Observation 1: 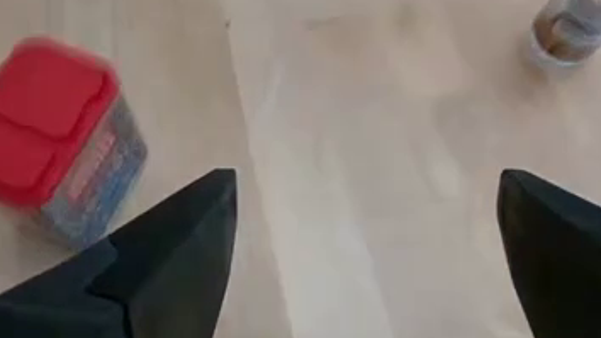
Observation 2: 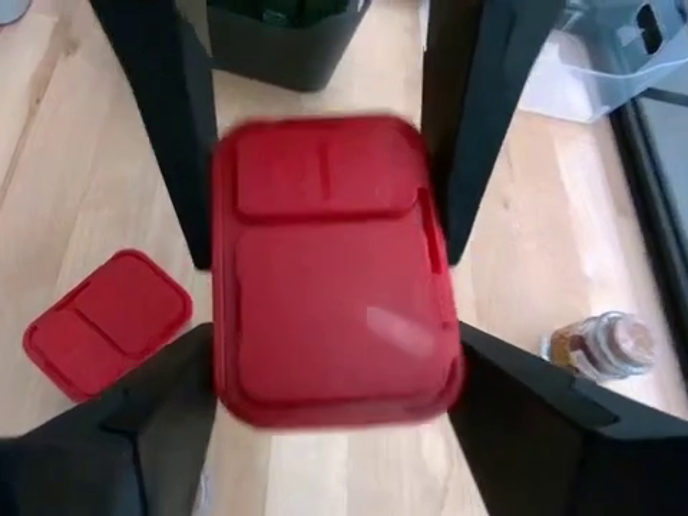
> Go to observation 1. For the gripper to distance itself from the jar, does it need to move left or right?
left
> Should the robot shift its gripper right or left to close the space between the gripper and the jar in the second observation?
right
